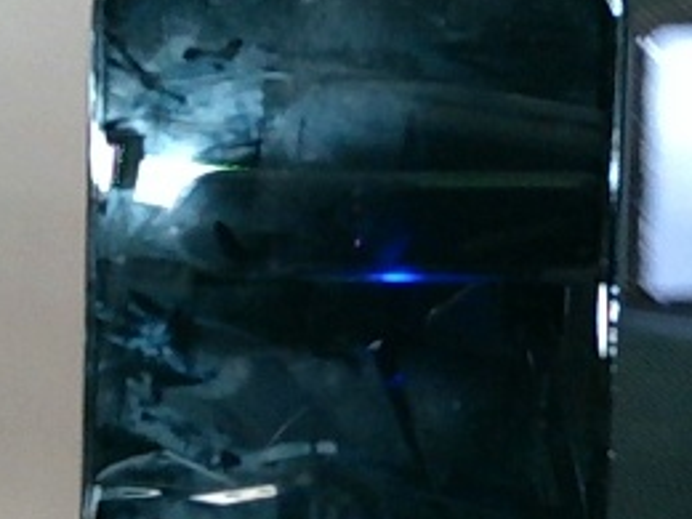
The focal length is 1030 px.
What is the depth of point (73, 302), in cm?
41.4
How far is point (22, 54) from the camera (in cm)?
39.4
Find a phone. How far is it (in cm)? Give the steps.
Pixel: (352, 299)
Opposite edges: (85, 415), (607, 428)
Size in the image = √((607 − 85)² + (428 − 415)²) = 522 px
Physical size ≈ 7.1 cm
Distance from the camera = focal length × physical size ÷ size in the image = 1030 × 7.1 ÷ 522 = 14.0 cm
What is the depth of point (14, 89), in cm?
39.6
